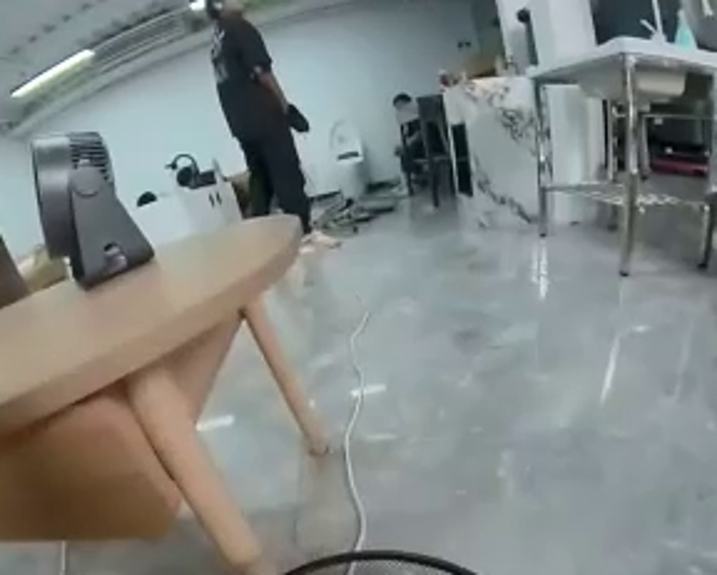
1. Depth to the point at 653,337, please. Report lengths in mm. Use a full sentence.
The camera is separated from the point at 653,337 by 901 mm.
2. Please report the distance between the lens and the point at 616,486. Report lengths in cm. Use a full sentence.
Looking through the camera, the point at 616,486 is about 50.0 cm away.
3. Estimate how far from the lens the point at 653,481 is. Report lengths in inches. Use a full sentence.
The depth of the point at 653,481 is 19.4 in.
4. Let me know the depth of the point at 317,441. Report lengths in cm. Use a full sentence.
The point at 317,441 lies at roughly 67.2 cm from the camera.
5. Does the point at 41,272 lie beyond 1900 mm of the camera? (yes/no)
Yes
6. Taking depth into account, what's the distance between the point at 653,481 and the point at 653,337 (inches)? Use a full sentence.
The vector from the point at 653,481 to the point at 653,337 has a length of 21.3 in.
